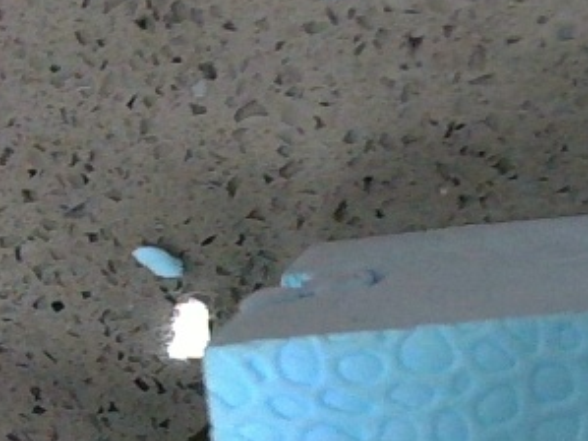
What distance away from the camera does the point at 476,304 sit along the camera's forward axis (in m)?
0.06

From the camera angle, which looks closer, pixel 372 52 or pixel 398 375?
pixel 398 375

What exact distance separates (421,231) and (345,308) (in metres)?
0.05

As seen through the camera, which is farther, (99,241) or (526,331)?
(99,241)

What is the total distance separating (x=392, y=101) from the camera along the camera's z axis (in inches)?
4.61

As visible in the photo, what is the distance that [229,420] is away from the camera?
0.06 metres

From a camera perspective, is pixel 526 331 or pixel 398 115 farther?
pixel 398 115

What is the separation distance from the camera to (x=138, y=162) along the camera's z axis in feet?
0.40

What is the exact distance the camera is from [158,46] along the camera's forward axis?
12.2cm

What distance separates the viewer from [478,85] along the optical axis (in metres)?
0.12

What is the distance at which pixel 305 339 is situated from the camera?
60 millimetres

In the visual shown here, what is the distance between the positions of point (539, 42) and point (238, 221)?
0.170 feet

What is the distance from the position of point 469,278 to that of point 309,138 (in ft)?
0.17

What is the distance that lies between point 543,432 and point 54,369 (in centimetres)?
9.0

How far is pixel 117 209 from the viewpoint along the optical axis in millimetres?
124

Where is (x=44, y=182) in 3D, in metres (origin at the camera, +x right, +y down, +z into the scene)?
(-0.037, -0.005, 0.125)

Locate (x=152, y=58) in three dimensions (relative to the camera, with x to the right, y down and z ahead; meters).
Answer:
(-0.020, -0.023, 0.122)

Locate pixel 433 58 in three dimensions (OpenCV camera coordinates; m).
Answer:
(0.021, -0.024, 0.116)

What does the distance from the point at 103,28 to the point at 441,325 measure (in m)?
0.08

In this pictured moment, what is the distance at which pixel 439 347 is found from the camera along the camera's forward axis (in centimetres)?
5.8

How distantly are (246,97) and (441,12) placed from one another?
0.102 feet
